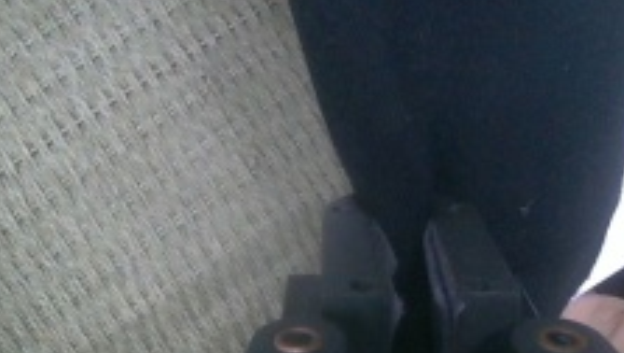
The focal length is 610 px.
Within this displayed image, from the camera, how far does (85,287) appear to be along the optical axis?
345 millimetres

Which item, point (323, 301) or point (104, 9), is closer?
point (323, 301)

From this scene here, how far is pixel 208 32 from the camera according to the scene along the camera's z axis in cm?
33.8

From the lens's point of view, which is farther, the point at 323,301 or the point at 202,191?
the point at 202,191

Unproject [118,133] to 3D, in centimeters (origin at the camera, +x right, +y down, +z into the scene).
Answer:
(-10.6, -2.3, 34.0)

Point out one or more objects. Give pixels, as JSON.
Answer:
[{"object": "cloth", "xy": [471, 51]}]

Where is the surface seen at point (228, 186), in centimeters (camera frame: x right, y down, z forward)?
(-4.7, 0.6, 34.4)

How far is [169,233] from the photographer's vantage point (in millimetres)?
345

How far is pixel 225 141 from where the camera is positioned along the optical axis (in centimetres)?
34.2

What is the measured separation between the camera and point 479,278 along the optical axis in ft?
0.270

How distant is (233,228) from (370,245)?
25.3 centimetres

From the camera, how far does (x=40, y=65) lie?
0.335 metres

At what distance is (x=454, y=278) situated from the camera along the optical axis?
83mm

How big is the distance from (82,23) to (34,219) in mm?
110

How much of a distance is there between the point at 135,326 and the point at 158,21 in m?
0.171

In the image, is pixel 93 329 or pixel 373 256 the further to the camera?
pixel 93 329

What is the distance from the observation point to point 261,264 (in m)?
0.348

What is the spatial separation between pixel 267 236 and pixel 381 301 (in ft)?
0.879
